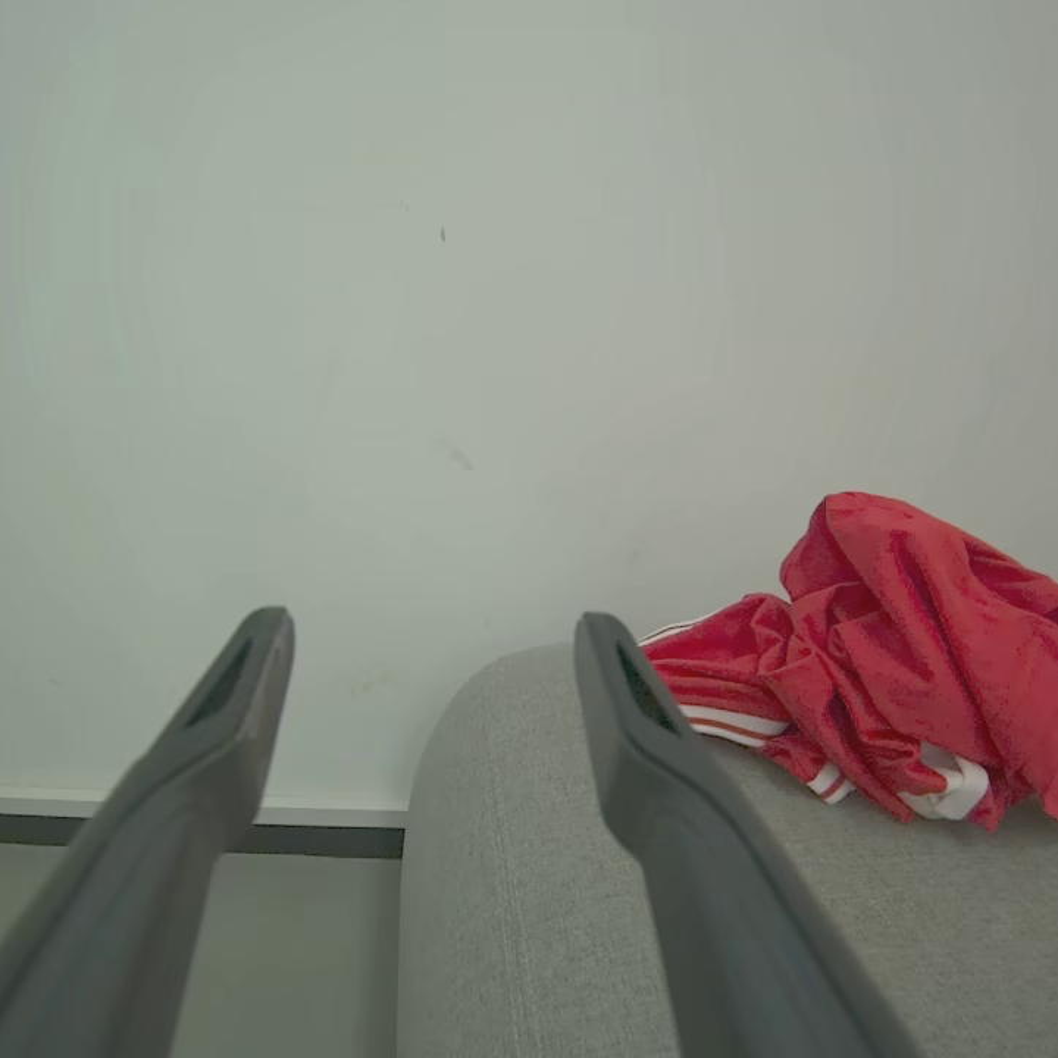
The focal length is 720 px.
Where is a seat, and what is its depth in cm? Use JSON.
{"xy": [976, 911], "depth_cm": 26.5}
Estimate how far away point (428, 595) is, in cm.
63.4
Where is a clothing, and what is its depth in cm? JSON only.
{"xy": [902, 661], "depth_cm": 29.6}
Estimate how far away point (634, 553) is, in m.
0.620
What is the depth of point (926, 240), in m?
0.519
